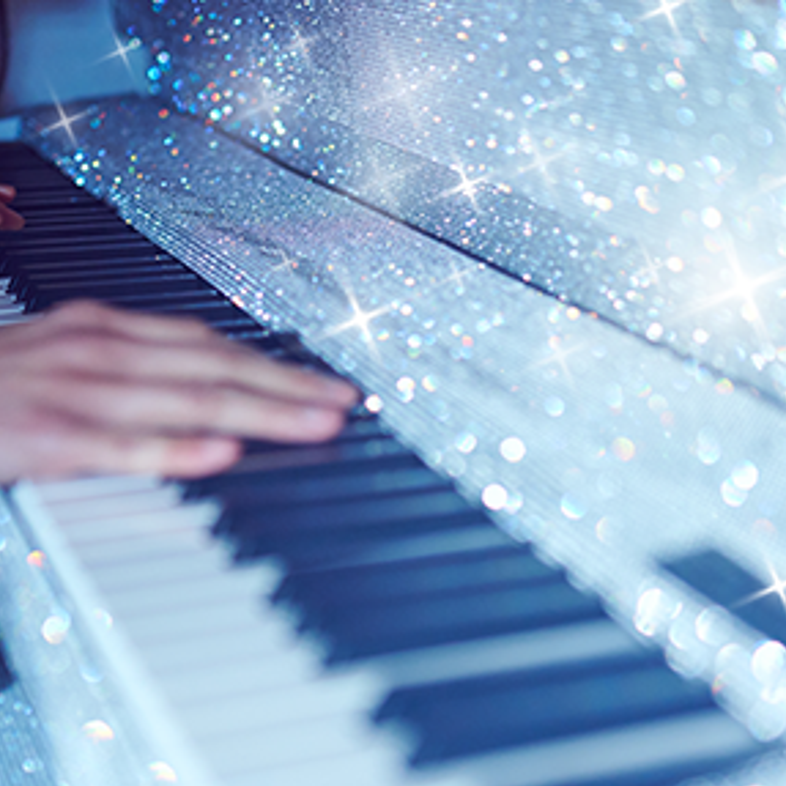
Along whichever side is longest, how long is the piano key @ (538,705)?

8.8 cm

